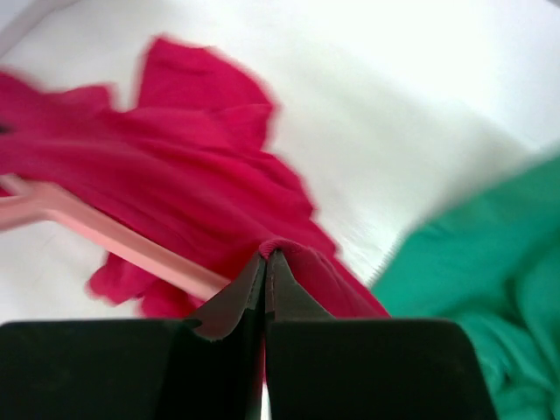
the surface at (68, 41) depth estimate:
38.5 cm
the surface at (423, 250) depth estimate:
32.5 cm
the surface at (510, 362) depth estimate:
26.4 cm
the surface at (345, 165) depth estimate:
34.8 cm
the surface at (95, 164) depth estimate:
22.0 cm
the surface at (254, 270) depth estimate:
11.4 cm
